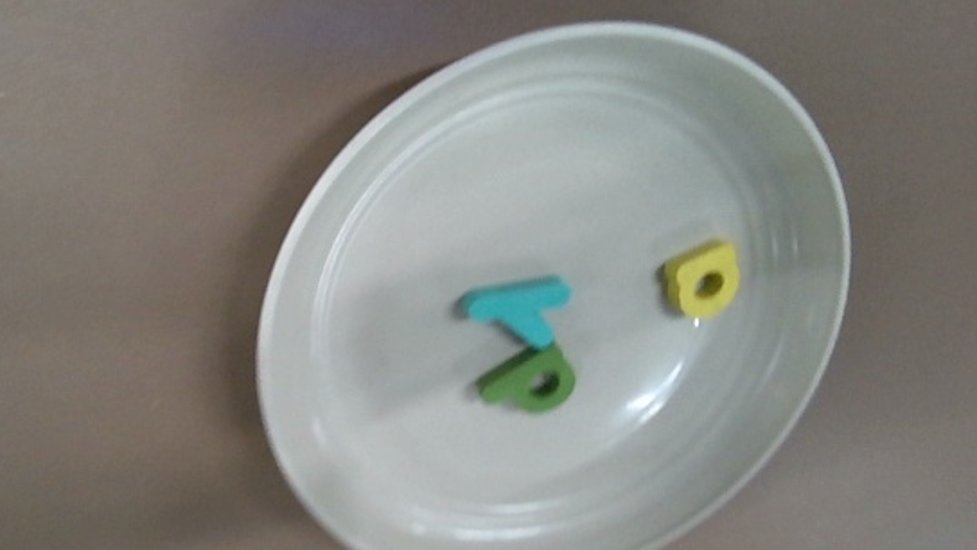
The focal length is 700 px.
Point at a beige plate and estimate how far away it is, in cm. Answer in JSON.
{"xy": [397, 522], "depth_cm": 25.2}
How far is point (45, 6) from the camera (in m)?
0.172
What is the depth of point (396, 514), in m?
0.252
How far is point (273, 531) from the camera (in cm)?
26.3
